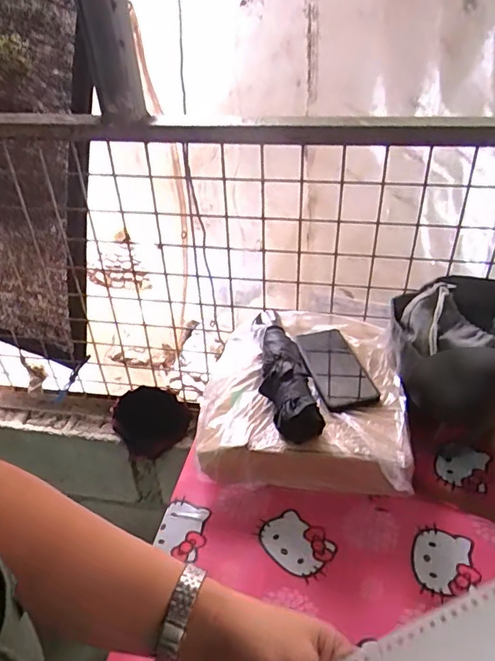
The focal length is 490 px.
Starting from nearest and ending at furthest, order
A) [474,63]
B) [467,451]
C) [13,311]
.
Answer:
[467,451], [13,311], [474,63]

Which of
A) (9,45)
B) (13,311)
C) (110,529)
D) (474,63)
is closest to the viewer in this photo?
(110,529)

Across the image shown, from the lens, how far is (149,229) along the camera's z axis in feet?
2.507

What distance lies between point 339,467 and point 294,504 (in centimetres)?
7.8

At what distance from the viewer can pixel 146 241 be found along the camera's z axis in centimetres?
77.7

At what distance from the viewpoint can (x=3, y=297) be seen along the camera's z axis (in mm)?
915

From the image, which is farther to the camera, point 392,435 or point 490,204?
point 490,204

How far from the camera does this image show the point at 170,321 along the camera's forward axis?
0.873 meters

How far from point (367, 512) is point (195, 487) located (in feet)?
0.738

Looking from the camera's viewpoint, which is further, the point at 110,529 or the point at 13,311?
the point at 13,311

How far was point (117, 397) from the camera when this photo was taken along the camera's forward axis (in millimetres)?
1008

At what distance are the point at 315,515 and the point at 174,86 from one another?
0.990 meters

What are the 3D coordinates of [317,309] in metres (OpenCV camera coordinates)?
(0.116, -0.034, 0.804)

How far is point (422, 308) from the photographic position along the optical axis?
0.674 m

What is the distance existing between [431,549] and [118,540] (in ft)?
1.300

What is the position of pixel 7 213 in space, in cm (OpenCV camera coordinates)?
(-42.0, -20.5, 85.6)

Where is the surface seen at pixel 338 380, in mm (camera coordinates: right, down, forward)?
(168, 92, 898)

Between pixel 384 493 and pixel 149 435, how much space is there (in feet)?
1.734

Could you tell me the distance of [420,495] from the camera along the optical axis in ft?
2.097

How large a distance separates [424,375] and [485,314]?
119 mm

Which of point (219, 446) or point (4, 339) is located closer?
point (219, 446)

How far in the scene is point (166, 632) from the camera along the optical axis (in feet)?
1.054

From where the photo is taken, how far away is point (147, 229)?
0.763 m
